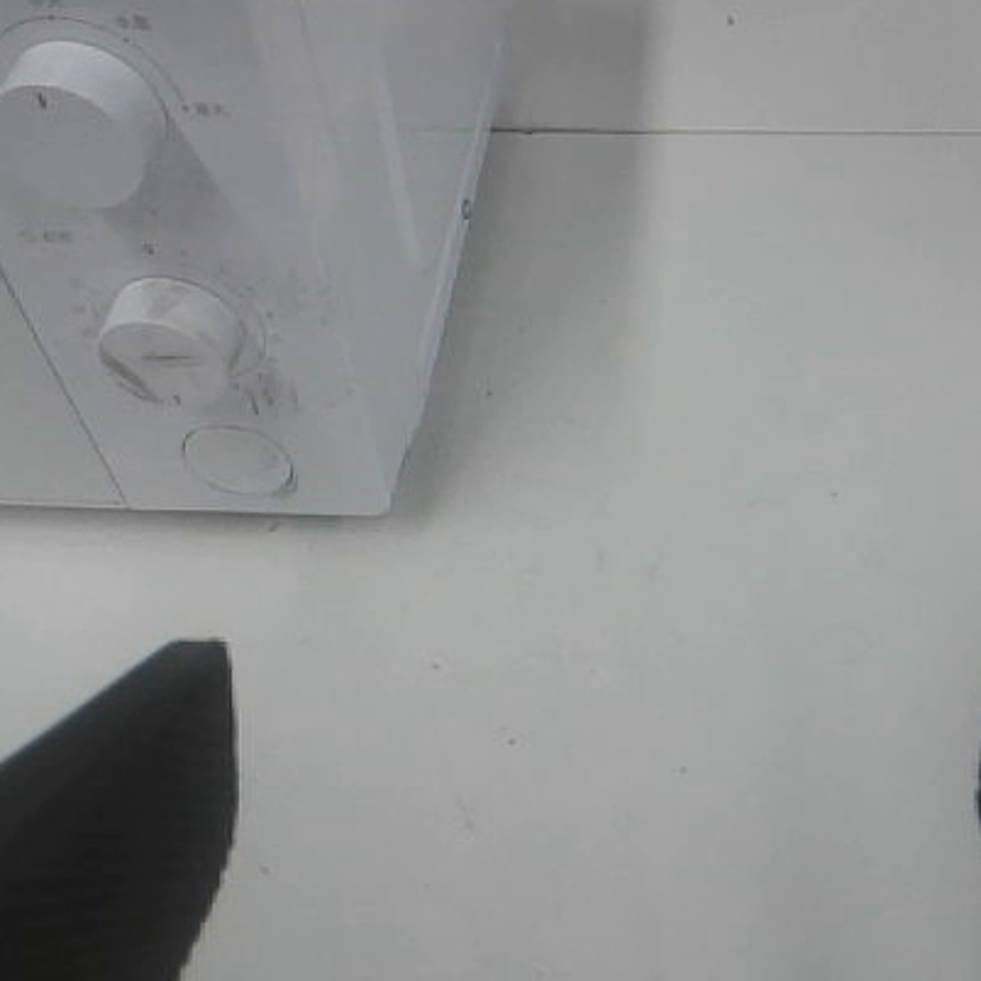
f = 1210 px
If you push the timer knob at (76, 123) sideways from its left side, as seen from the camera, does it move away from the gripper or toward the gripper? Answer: toward the gripper
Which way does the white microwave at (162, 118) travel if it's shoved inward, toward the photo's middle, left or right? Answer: right
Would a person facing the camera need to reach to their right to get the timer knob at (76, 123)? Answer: yes
